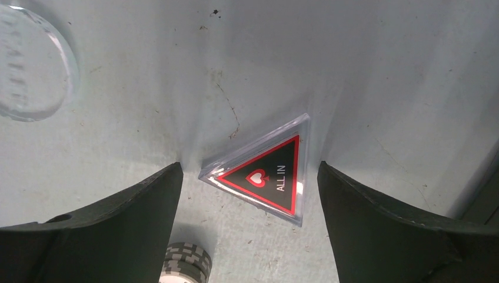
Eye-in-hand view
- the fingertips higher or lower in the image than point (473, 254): higher
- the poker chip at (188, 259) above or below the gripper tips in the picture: below
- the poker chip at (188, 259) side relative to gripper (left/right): left
